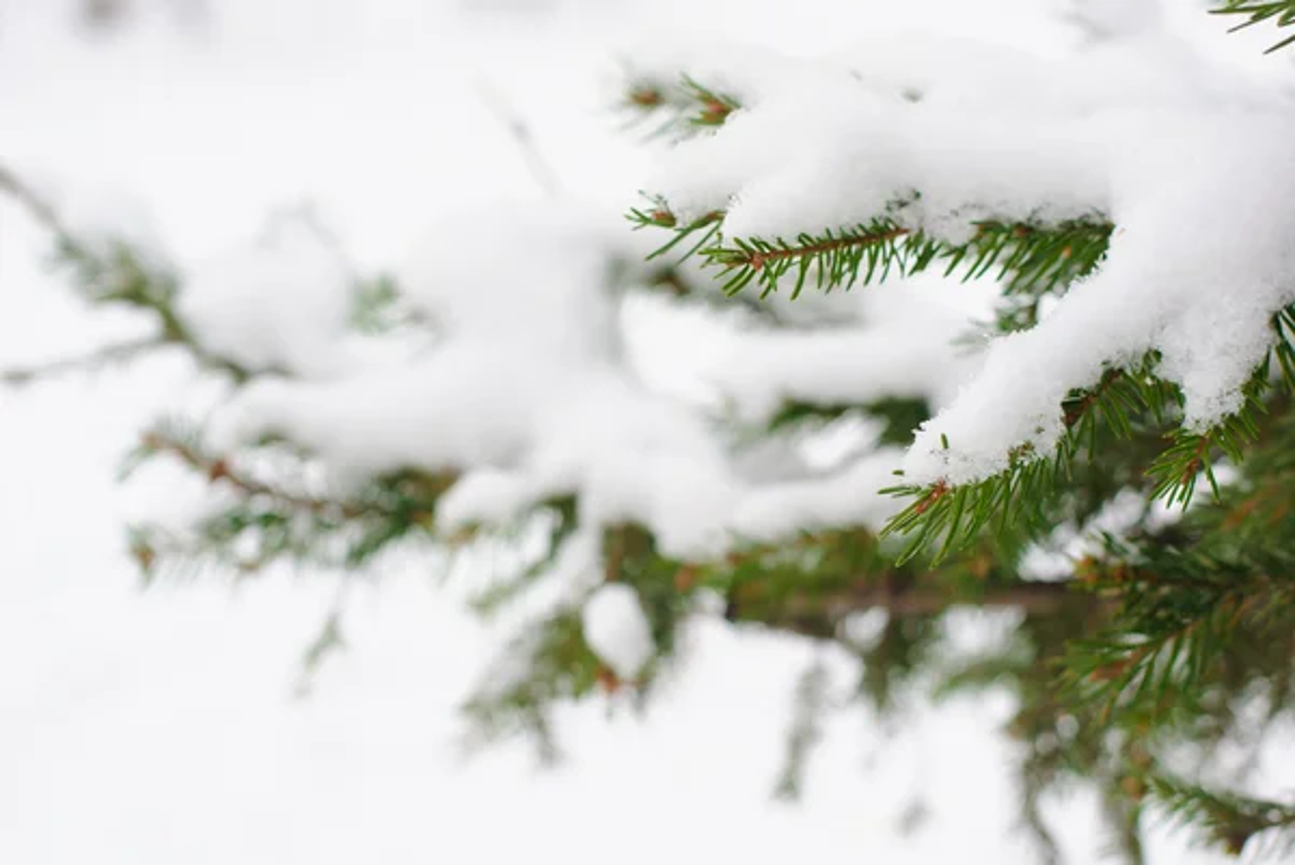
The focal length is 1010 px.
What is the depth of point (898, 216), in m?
0.292
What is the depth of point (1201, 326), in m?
0.259
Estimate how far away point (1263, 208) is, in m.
0.265
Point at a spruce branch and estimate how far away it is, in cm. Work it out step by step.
Location: (890, 253)
Edge pixels: (631, 218), (1101, 257)
Size in the image = sqrt((1101 - 631)^2 + (257 - 218)^2) = 472 px
Actual size ≈ 14.0 cm
Depth = focal length * actual size / size in the image = 1010 * 14.0 / 472 = 30.0 cm
